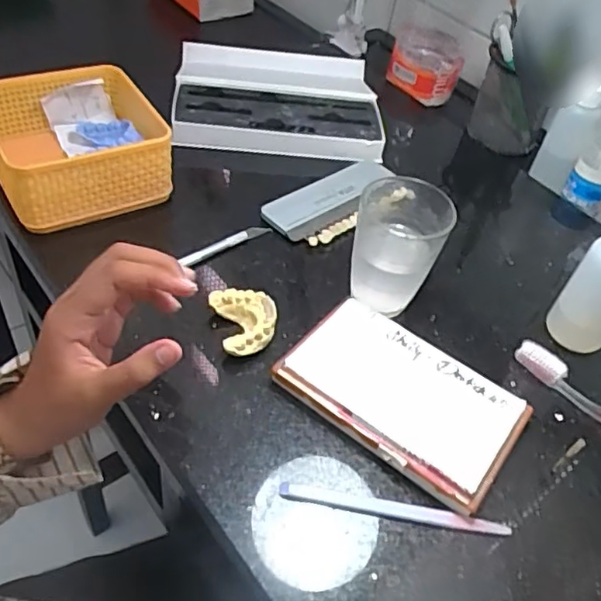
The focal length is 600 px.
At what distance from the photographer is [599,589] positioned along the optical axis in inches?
13.68

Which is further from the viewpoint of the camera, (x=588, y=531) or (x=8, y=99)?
(x=8, y=99)

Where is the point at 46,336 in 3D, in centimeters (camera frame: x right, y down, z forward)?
(-13.7, 2.0, 32.4)

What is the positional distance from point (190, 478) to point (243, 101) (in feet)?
1.319

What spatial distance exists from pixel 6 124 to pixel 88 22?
0.582m

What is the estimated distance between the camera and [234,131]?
590mm

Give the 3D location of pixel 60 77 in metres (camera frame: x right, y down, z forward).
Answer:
(-0.208, -0.192, 0.524)

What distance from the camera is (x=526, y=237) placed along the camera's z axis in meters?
0.688

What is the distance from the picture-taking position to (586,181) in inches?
24.00

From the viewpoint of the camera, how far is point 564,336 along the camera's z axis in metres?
0.475

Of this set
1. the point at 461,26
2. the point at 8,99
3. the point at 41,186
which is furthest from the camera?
the point at 461,26

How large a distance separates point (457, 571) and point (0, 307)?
0.822m

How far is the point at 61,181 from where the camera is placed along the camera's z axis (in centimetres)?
45.8

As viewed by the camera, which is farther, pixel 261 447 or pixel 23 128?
pixel 23 128

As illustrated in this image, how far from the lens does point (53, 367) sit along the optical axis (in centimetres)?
32.6

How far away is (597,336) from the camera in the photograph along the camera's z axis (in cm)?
46.0

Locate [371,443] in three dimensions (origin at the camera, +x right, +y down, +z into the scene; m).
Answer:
(0.045, 0.090, 0.381)

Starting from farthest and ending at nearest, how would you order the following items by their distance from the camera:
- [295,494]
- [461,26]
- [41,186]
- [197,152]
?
1. [461,26]
2. [197,152]
3. [41,186]
4. [295,494]

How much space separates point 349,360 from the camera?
1.371 feet

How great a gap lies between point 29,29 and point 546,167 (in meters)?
0.836

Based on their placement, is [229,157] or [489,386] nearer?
[489,386]

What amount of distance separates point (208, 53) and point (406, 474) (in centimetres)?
55.0

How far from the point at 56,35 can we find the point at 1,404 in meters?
0.861
